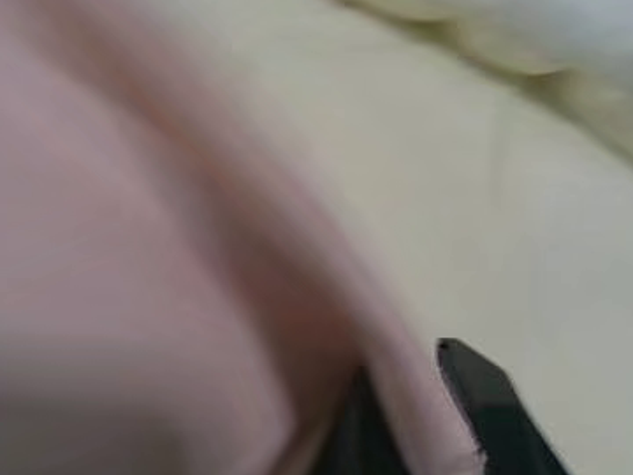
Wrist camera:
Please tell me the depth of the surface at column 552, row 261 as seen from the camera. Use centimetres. In camera coordinates, the surface at column 552, row 261 has a depth of 18.1cm.
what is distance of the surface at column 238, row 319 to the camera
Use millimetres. The surface at column 238, row 319 appears at a camera distance of 93mm.
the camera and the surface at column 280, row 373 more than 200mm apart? no
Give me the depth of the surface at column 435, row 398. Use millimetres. Looking through the camera, the surface at column 435, row 398 is about 76mm away.
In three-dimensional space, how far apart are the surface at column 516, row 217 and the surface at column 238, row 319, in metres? The surface at column 516, row 217 and the surface at column 238, row 319 are 0.115m apart.
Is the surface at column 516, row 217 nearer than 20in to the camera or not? yes
